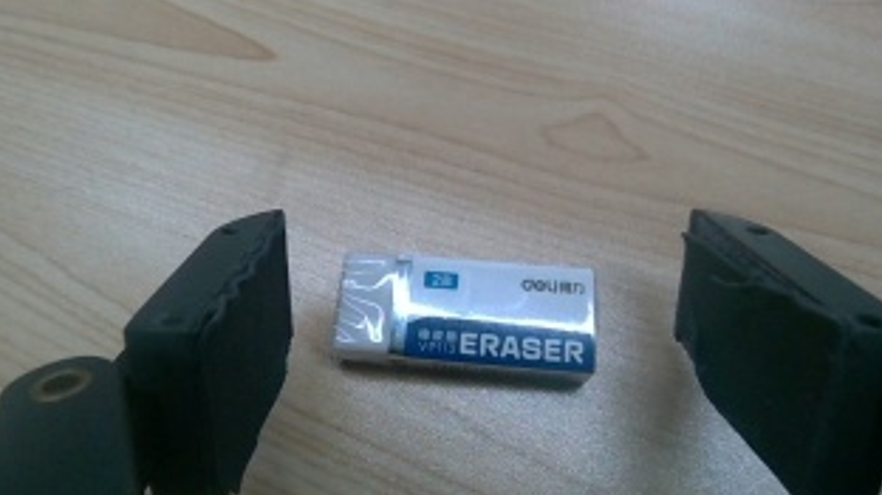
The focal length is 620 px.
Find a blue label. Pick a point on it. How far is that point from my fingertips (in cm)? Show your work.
Where the fingertips would meet: at (480, 250), depth ≈ 11.2 cm
Blue label: at (456, 340), depth ≈ 10.0 cm
Ahead = object depth − fingertip depth = 10.0 − 11.2 = -1.2 cm
Right of the fingertips ≈ -0.5 cm
Down from the fingertips ≈ 1.4 cm
Straight-line distance = √(ahead² + right² + down²) = √((-1.2)² + (-0.5)² + 1.4²) = 1.9 cm
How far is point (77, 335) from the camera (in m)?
0.11
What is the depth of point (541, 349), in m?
0.10
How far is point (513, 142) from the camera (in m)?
0.13
